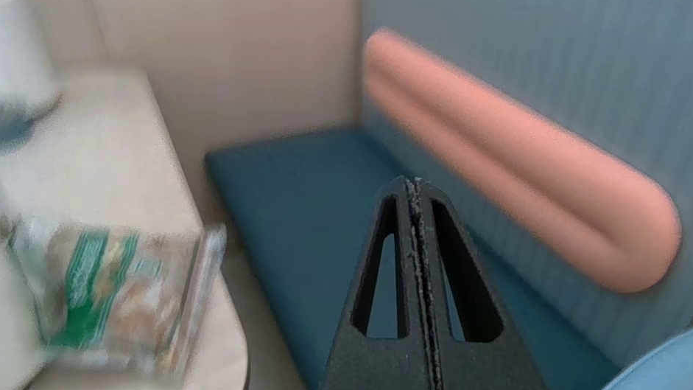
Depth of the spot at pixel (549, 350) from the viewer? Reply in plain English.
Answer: The estimated depth of the spot at pixel (549, 350) from the camera is 0.9 m.
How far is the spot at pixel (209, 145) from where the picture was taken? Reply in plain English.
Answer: The spot at pixel (209, 145) lies at roughly 1.5 m from the camera.
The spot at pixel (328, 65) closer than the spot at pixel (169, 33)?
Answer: no
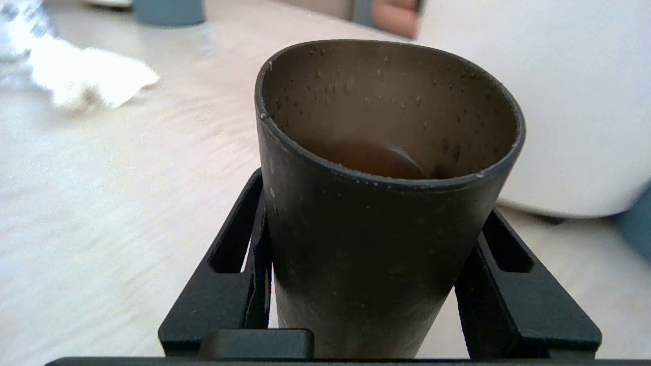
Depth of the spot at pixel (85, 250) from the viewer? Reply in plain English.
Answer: The estimated depth of the spot at pixel (85, 250) from the camera is 0.2 m.
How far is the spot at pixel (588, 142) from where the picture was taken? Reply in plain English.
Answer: The spot at pixel (588, 142) lies at roughly 0.2 m from the camera.
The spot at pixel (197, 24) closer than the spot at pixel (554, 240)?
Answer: no
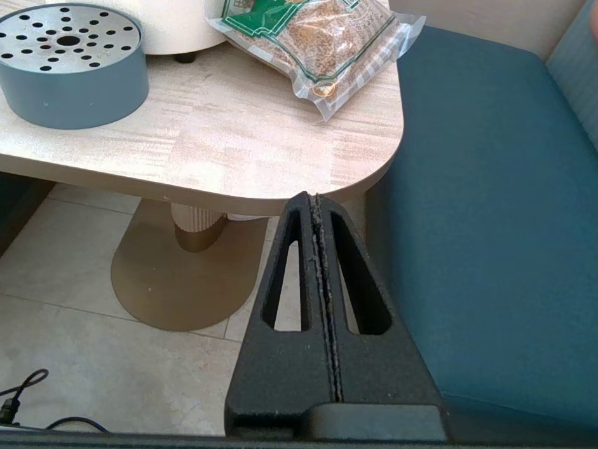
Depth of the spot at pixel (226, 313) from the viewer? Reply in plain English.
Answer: The estimated depth of the spot at pixel (226, 313) from the camera is 1.0 m.
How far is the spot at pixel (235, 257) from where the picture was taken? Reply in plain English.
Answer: The spot at pixel (235, 257) lies at roughly 1.1 m from the camera.
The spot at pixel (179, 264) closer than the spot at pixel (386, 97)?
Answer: no
